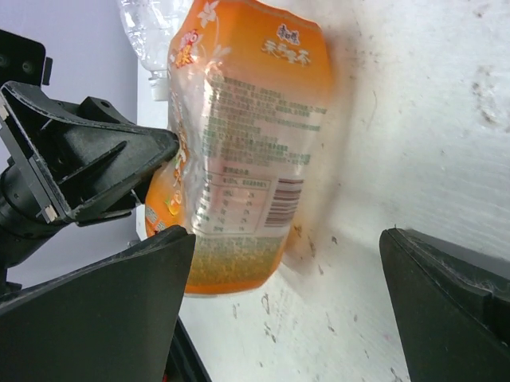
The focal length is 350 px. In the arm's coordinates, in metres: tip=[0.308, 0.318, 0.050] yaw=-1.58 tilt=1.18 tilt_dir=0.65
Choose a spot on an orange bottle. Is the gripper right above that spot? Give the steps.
Orange bottle: pixel (249, 69)
Going straight down, the gripper lands at: (354, 224)
Error right in the picture ≈ -0.009 m
Error up in the picture ≈ 0.070 m
Picture right, in the arm's axes = (cos(yaw), sin(yaw)) = (cos(-1.58), sin(-1.58)) = (-0.009, -1.000)
Picture up, in the arm's axes = (-sin(yaw), cos(yaw)) = (1.000, -0.009)
Move = error right × picture right + error up × picture up = -0.009 × (-0.009, -1.000) + 0.070 × (1.000, -0.009) = (0.070, 0.008) m
New position = tip + move = (0.308, 0.318) + (0.070, 0.008) = (0.378, 0.326) m
Length of the move = √(0.070² + 0.008²) = 0.070 m
Lined up (within 0.02 m)? 0.070 ≥ 0.02, so no
